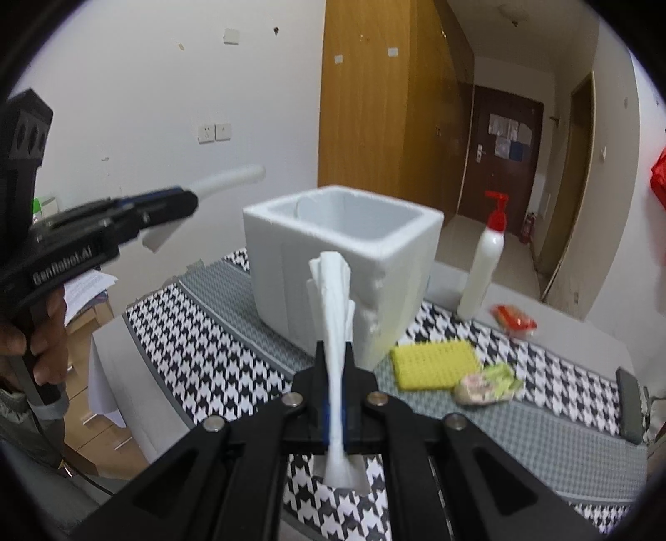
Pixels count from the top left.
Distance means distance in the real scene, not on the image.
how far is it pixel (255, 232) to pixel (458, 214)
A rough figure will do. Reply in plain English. I get 3.85 metres.
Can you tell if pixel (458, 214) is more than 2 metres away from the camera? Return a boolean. true
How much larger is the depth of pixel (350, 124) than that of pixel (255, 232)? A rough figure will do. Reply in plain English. Pixel (350, 124) is 1.06 metres farther back.
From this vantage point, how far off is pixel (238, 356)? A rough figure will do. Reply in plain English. 0.30 metres or so.
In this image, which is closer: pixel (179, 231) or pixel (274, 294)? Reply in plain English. Pixel (274, 294) is in front.
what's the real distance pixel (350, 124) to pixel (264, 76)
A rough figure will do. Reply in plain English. Somewhere around 0.59 metres.
